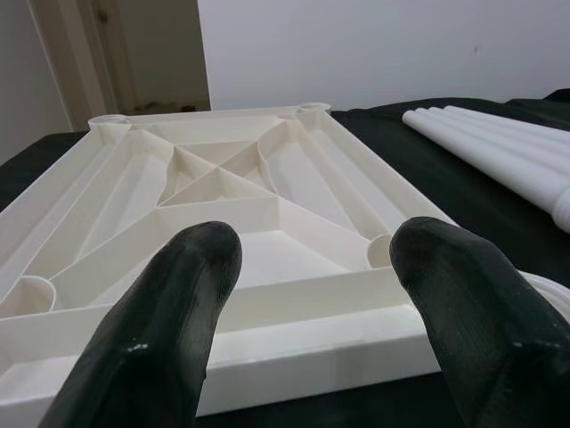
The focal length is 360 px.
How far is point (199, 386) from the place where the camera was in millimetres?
72

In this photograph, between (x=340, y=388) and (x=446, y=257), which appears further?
(x=340, y=388)

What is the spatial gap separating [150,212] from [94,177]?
9.7 centimetres

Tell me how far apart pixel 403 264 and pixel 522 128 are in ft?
1.564

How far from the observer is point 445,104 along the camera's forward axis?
677 millimetres

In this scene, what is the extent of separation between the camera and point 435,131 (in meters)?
0.505

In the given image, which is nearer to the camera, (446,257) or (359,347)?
(446,257)

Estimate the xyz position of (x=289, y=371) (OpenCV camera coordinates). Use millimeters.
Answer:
(-1, 67, 152)

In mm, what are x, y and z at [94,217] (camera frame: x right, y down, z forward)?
(-149, 4, 273)

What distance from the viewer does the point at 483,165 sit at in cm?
40.0

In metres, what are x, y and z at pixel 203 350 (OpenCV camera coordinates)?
(-0.018, 0.029, 0.075)

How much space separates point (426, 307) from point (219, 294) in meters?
0.049

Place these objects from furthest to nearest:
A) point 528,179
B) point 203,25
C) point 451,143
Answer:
point 203,25 → point 451,143 → point 528,179

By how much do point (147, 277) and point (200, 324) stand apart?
14mm

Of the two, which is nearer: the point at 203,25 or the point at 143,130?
the point at 143,130

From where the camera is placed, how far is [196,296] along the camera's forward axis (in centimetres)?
7.0

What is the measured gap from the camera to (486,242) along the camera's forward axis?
7.6 cm

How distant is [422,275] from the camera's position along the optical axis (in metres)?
0.087

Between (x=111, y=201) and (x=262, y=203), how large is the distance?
0.142 meters

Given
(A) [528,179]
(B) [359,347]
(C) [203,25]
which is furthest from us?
(C) [203,25]

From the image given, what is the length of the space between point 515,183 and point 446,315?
328mm

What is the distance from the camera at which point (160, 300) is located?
0.207 ft

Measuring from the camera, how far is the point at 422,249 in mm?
87
